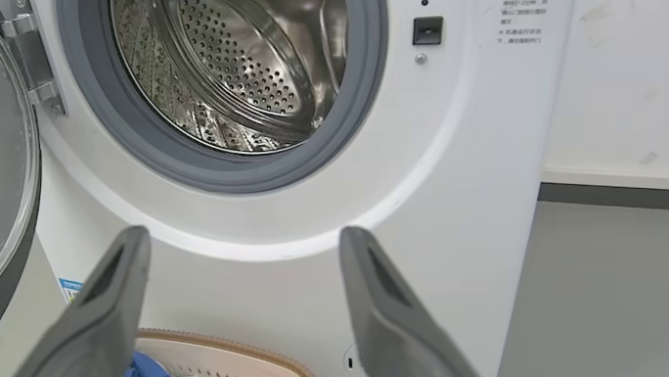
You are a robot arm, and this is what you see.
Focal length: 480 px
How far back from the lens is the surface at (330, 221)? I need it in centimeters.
About 52.9 centimeters
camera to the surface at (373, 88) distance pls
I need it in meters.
About 0.455 meters
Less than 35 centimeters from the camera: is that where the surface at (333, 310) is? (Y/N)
N
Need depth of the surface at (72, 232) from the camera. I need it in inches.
About 23.9 inches
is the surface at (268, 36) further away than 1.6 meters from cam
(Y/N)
N
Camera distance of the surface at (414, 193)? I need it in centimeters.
About 47.5 centimeters
